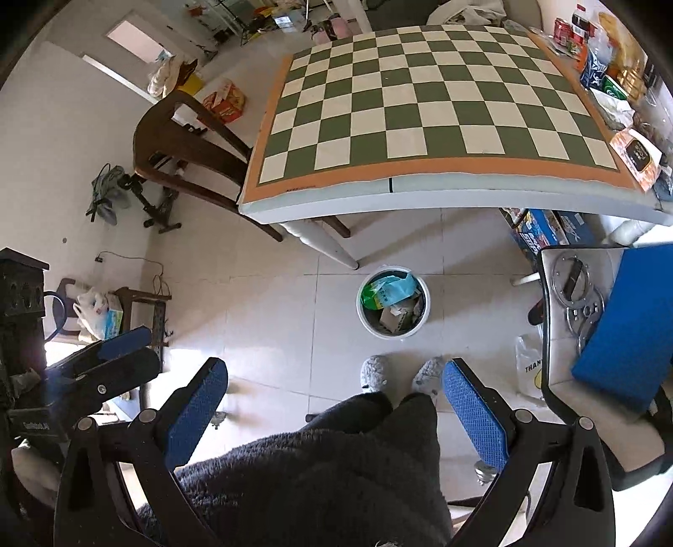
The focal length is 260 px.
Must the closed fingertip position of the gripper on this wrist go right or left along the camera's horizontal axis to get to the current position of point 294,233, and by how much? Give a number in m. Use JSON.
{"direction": "left", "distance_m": 0.115}

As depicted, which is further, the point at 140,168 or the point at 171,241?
the point at 171,241

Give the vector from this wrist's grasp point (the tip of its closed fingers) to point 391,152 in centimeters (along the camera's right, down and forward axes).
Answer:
(10.7, -28.8, 30.7)

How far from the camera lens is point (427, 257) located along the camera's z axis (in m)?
1.094

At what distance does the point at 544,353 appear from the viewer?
0.527 metres

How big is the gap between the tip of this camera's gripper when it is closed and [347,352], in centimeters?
106.6

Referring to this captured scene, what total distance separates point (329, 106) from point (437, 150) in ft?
0.976

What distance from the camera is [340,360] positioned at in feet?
3.829

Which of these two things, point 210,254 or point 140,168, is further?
point 210,254

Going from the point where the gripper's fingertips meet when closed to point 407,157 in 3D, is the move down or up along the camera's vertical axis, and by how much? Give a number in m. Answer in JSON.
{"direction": "up", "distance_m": 0.274}

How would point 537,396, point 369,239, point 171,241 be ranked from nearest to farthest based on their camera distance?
point 537,396, point 369,239, point 171,241

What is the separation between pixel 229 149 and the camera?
1.793 metres

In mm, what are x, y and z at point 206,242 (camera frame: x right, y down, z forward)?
(-903, -307, 1666)

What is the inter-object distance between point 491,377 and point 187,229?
219.0 centimetres

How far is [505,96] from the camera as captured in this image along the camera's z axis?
0.358m

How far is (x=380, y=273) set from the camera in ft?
2.933

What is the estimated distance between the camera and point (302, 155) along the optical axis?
51.6 cm

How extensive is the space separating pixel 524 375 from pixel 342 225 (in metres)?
1.031

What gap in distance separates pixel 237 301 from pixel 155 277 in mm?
1096

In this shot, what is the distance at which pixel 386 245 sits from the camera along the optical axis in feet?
3.859

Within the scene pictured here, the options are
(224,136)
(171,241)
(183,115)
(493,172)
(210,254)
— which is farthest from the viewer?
(183,115)

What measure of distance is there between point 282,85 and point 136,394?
2600mm

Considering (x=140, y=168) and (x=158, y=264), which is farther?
(x=158, y=264)

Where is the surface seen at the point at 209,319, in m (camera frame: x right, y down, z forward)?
(-0.805, 0.216, 1.534)

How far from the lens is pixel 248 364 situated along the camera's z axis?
1357 mm

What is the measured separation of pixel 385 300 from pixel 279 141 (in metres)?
0.608

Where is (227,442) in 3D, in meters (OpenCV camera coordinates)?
(-0.672, 0.984, 1.329)
